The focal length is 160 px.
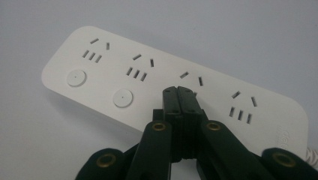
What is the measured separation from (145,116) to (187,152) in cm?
4.6

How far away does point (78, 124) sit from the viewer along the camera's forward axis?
0.146 meters

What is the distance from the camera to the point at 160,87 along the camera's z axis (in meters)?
0.124

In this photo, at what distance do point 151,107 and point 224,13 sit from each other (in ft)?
0.503

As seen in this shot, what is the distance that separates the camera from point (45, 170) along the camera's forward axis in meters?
0.132

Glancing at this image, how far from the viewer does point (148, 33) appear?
7.20 inches

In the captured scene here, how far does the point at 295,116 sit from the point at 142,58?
12.0 centimetres

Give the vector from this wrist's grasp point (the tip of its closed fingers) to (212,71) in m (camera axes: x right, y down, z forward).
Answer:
(0.033, -0.022, 0.017)

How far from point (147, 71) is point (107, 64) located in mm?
33

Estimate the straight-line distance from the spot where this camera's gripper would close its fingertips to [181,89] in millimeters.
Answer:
19

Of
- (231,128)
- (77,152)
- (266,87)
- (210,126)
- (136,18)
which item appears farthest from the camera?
(136,18)

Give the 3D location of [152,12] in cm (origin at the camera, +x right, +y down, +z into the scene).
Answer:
(-0.7, -9.3, 19.4)

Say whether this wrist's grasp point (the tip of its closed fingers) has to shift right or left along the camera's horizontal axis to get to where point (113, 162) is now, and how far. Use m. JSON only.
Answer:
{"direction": "left", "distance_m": 0.024}

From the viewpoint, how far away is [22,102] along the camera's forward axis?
154 millimetres

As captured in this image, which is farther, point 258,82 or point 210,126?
point 258,82

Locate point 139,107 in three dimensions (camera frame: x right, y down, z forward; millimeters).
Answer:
(-14, 12, 119)

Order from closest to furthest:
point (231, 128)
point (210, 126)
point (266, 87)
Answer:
point (210, 126) < point (231, 128) < point (266, 87)

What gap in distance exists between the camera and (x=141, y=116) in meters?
0.116

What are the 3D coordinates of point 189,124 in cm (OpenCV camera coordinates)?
(1.4, 1.6, 7.5)

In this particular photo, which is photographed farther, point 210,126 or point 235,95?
point 235,95

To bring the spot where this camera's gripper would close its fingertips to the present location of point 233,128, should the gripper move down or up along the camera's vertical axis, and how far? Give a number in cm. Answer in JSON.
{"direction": "down", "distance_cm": 2.0}

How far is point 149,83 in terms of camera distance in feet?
0.411

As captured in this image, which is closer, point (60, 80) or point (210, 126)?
point (210, 126)

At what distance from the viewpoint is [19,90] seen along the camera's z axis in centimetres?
15.8

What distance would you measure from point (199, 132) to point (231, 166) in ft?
0.075

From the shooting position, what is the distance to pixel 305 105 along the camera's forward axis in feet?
0.498

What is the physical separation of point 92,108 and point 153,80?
5.0 cm
